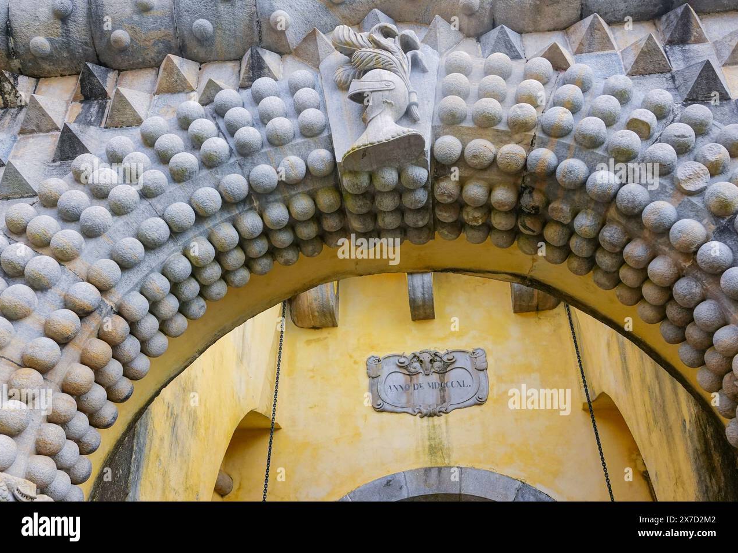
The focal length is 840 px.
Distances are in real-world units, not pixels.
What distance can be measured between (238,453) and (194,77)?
3947 mm

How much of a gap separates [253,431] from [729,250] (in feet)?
15.6

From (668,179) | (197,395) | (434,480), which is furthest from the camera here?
(434,480)

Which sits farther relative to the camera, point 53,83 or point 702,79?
point 53,83

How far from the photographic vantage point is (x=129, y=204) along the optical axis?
2843mm

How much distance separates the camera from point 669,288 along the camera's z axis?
2.81 meters

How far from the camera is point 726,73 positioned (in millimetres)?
3120

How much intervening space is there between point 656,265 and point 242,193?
1.43m

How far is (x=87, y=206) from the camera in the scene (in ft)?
9.32

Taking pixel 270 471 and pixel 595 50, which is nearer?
pixel 595 50

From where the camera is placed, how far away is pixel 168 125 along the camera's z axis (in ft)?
10.1

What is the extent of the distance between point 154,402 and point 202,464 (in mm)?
1045

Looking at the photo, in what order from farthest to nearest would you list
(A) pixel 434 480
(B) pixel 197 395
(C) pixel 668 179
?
(A) pixel 434 480
(B) pixel 197 395
(C) pixel 668 179

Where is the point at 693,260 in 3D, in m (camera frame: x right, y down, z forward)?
(1.04, -0.05, 2.68)

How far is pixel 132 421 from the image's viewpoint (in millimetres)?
3453

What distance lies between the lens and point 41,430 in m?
2.55

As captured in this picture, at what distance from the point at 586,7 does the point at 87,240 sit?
211cm

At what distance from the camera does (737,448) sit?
3.07 metres

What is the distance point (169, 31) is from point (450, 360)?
12.8 ft

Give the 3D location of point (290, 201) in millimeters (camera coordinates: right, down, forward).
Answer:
(-286, -274, 3066)

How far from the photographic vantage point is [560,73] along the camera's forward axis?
3.10 meters

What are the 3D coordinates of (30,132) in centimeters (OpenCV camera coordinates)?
(-135, -58, 336)

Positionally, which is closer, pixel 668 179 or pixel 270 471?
pixel 668 179
